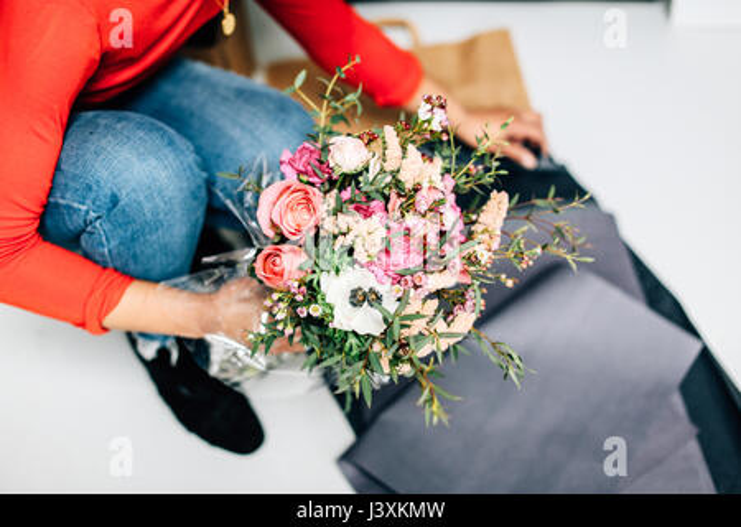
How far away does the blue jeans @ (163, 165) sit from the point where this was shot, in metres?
0.885 metres

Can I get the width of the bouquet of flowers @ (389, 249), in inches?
11.4 inches

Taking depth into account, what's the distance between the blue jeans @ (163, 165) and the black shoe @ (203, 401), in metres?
0.299 metres

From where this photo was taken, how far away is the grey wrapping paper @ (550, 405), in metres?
0.939 metres

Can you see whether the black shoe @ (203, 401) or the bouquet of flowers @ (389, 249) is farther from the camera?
The black shoe

